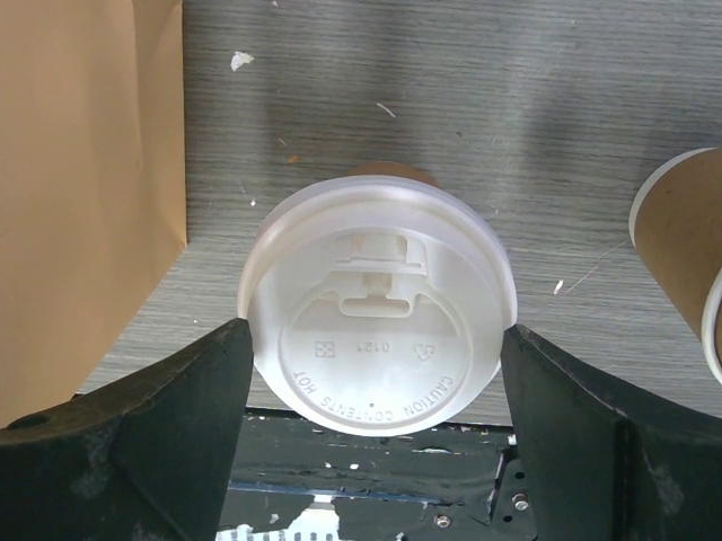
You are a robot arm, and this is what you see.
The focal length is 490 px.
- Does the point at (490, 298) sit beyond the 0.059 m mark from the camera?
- yes
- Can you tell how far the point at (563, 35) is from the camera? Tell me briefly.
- Around 0.197 m.
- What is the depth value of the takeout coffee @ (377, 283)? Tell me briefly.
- Roughly 0.135 m.
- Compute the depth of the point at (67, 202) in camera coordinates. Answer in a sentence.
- That's 0.137 m.
